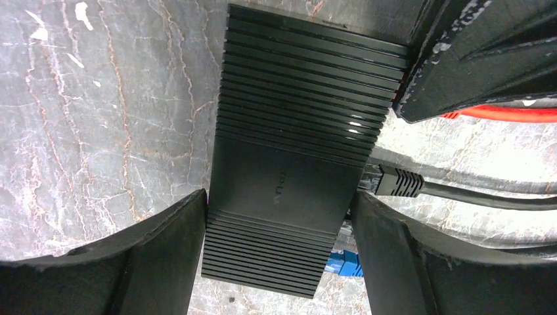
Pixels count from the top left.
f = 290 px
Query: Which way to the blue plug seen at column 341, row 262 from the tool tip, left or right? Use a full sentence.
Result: To line up with the blue plug seen at column 341, row 262, the gripper must shift right.
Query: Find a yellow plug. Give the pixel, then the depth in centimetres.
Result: I can't tell, because I don't see any yellow plug.
